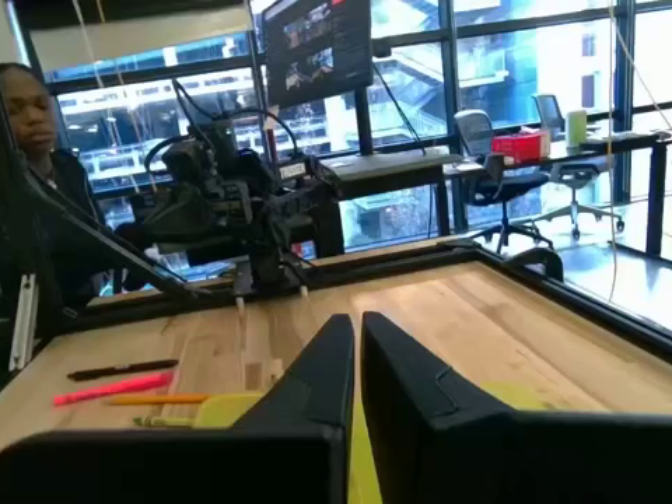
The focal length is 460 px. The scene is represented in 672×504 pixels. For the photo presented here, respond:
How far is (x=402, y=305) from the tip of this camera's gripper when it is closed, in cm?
56.2

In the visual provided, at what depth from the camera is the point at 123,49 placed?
2.85 metres

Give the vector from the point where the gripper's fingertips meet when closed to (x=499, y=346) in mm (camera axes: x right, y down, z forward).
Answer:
(178, 87, 411)

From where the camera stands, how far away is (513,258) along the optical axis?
28.67 inches

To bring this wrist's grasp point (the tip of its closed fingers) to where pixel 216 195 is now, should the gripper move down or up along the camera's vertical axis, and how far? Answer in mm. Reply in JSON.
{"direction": "up", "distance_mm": 94}

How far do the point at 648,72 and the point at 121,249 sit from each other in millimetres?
3889

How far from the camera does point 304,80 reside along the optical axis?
63.25 inches

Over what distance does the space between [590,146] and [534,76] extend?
0.81m

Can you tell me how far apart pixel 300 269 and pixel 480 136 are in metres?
2.65

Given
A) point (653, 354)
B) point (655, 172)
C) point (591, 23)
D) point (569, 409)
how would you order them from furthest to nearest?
point (591, 23) > point (655, 172) > point (653, 354) > point (569, 409)

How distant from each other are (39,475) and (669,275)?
3.15 meters

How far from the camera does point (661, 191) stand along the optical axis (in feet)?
9.22

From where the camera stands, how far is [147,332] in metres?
0.67

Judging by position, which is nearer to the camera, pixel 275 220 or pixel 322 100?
pixel 275 220

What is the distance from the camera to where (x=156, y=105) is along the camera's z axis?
2992 mm

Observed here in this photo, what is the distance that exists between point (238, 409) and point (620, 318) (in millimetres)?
420

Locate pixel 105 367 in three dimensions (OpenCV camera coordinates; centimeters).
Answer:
(-30.0, 15.0, 57.2)

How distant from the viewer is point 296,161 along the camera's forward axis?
0.86 metres

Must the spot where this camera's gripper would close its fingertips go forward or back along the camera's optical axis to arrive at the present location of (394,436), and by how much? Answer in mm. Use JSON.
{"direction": "back", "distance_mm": 37}

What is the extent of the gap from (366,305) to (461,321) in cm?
14.5

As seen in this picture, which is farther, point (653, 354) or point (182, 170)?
point (182, 170)

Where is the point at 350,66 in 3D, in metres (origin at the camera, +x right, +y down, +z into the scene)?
(0.042, -0.560, 1.380)

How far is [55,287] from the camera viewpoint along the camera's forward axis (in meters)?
0.71

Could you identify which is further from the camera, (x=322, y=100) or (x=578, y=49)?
(x=578, y=49)

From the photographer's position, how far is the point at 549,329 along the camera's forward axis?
542mm

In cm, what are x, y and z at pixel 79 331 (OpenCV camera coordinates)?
(-42.0, 12.9, 71.4)

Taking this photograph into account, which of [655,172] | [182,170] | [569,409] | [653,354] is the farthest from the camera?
[655,172]
